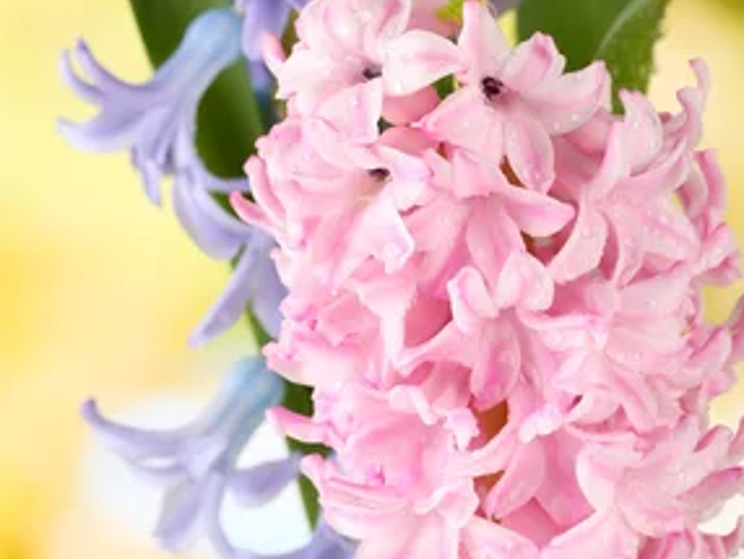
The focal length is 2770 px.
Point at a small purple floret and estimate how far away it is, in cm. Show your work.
Location: (206, 461)
Opposite edges: (162, 544), (261, 360)
Span in the image = sqrt((261 - 162)^2 + (544 - 360)^2) = 209 px
Real span: about 2.8 cm
Distance from the camera = focal length * real span / span in the image = 2770 * 2.8 / 209 = 37.1 cm
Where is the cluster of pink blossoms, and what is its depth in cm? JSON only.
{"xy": [513, 474], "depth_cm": 30.9}
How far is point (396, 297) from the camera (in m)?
0.304
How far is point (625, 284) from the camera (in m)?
0.307
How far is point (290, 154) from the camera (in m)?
0.307
